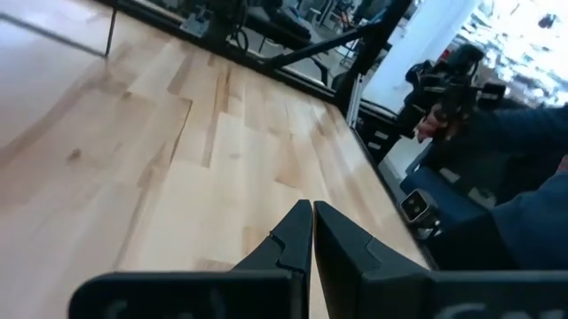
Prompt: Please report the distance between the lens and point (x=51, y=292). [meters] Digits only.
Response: 0.179

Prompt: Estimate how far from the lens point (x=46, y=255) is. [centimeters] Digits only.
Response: 19.5

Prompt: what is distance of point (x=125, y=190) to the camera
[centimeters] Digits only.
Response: 27.1

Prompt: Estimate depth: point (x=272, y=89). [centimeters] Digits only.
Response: 69.7

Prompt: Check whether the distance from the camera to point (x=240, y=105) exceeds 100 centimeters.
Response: nope

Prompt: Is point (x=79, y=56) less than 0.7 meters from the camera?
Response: yep

